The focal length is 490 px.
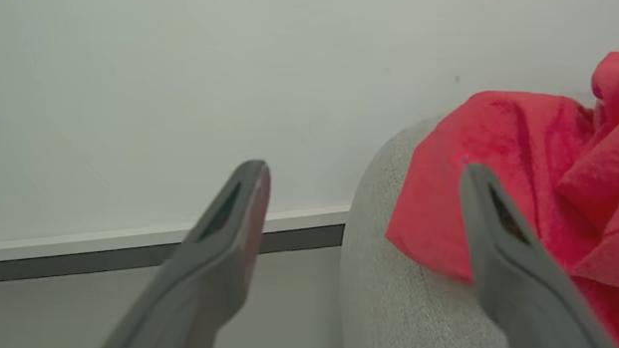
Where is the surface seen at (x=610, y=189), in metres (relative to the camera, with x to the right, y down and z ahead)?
(0.112, 0.006, 0.170)

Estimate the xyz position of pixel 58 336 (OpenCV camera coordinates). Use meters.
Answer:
(-0.316, 0.204, 0.665)

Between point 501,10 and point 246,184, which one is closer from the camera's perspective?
point 246,184

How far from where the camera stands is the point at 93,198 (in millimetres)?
682

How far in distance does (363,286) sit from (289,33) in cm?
34.7

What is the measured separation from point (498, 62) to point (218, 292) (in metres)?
0.579

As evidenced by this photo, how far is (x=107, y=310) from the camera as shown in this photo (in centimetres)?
68.9

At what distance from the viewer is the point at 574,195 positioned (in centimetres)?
18.4

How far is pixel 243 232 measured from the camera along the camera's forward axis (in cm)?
9.1

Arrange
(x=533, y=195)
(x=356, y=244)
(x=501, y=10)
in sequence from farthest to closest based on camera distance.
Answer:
(x=501, y=10), (x=356, y=244), (x=533, y=195)

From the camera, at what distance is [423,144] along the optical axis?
0.258 m

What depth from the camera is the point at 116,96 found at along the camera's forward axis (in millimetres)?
600

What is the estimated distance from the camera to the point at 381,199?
0.327m

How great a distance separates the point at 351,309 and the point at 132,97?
0.407 metres

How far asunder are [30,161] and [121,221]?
0.440 feet

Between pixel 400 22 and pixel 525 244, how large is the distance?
1.676ft

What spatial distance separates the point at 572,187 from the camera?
0.183 meters

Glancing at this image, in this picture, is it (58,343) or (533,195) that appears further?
(58,343)

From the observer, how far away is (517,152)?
0.212 metres

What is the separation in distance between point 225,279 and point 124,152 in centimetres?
60.0

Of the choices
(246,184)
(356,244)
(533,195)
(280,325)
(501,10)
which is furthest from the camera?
(280,325)

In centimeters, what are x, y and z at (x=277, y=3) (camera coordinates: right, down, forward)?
(-3.6, -19.0, 54.0)
